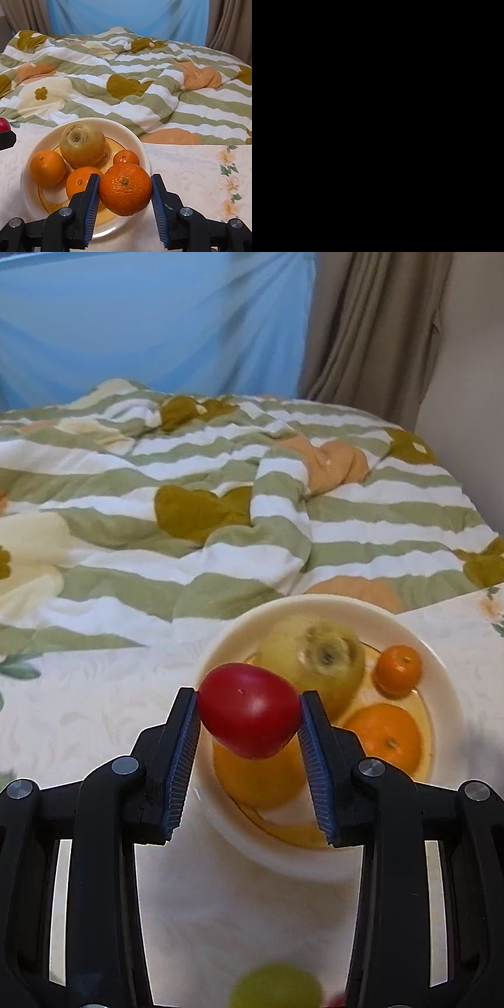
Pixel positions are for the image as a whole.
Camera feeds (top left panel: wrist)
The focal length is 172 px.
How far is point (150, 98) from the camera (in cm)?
54.3
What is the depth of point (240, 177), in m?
0.241
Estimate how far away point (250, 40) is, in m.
0.844
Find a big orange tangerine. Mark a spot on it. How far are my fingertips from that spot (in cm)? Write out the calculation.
Where the fingertips would meet: at (126, 183), depth ≈ 12.9 cm
Big orange tangerine: at (125, 190), depth ≈ 9.5 cm
Forward = object depth - fingertip depth = 9.5 - 12.9 = -3.4 cm
Right of the fingertips ≈ 0.0 cm
Down from the fingertips ≈ -0.6 cm
Total distance = sqrt(forward^2 + right^2 + down^2) = sqrt((-3.4)^2 + 0.0^2 + (-0.6)^2) = 3.5 cm
